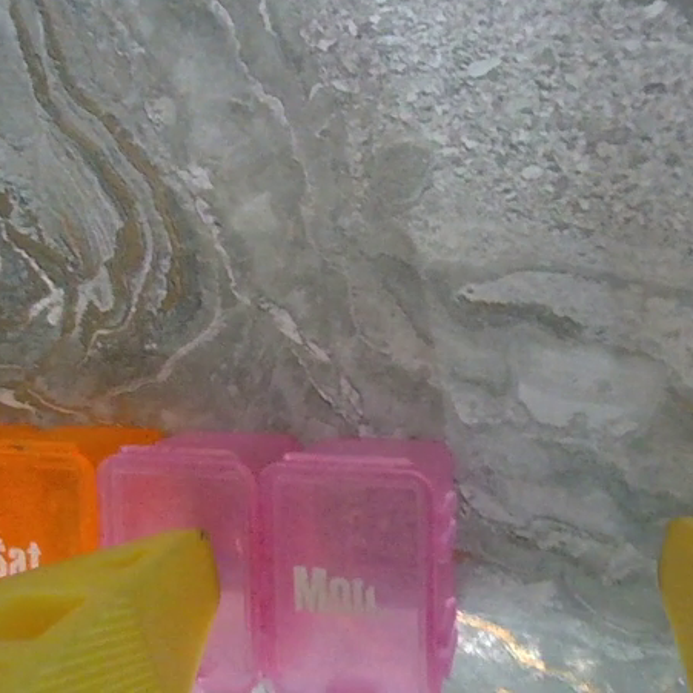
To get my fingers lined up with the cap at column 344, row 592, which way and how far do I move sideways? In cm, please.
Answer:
1.4 cm left.
